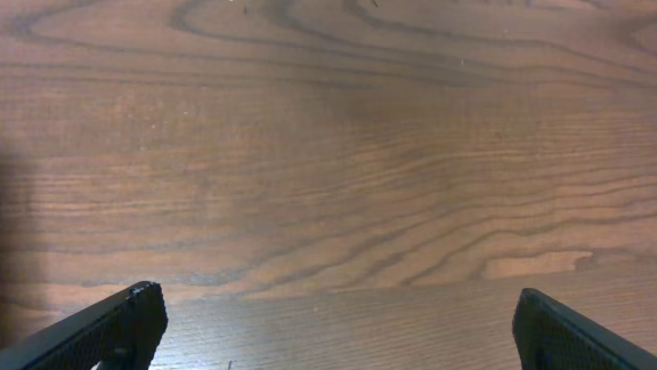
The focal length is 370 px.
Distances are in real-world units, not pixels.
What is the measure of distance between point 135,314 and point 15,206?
30.8 cm

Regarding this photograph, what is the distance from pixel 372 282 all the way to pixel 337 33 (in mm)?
243

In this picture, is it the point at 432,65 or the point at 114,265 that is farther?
the point at 432,65

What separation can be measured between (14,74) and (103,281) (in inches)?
7.71

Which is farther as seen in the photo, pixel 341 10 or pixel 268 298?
pixel 341 10

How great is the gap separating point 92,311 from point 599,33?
0.528 m

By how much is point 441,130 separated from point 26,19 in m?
0.395

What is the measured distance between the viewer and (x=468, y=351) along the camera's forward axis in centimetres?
33.7

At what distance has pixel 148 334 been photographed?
0.091 metres

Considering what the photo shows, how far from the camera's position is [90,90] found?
327mm

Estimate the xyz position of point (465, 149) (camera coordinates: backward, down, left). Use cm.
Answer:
(-36.6, -3.6, -13.7)

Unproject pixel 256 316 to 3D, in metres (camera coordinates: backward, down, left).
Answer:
(-0.318, 0.112, 0.062)

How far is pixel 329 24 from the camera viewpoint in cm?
36.7

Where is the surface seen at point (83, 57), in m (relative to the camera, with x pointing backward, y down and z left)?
(-0.330, -0.114, 0.219)

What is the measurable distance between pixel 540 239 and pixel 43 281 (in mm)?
445

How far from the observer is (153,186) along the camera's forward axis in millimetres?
322

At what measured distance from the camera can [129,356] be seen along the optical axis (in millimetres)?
85

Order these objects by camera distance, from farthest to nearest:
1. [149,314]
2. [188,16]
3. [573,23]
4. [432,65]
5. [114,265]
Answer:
1. [573,23]
2. [432,65]
3. [188,16]
4. [114,265]
5. [149,314]

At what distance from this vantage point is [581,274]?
0.363 meters

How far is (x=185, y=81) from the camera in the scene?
0.340 metres

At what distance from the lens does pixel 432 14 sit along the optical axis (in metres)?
0.384

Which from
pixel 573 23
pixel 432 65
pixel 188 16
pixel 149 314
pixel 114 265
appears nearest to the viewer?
pixel 149 314
